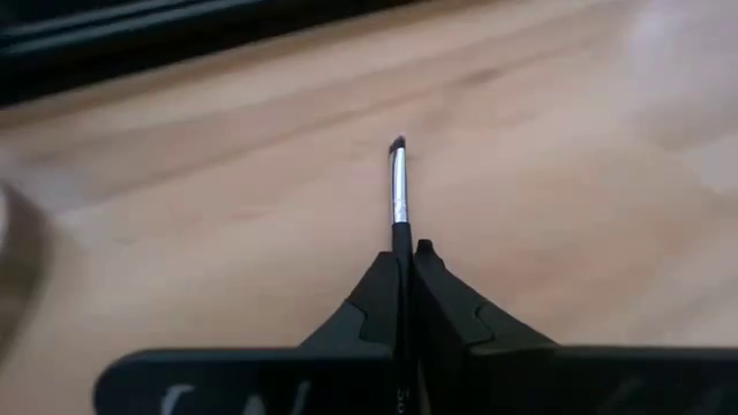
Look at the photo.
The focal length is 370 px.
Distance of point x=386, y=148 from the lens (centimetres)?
Roughly 10.5 centimetres

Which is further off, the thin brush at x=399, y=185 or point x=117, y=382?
The thin brush at x=399, y=185

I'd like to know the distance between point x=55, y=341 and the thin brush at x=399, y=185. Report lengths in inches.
Roughly 3.4 inches

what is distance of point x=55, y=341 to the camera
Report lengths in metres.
Roughly 0.081 metres

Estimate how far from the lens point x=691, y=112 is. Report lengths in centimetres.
Roughly 10.8 centimetres

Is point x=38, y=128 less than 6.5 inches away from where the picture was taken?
Yes

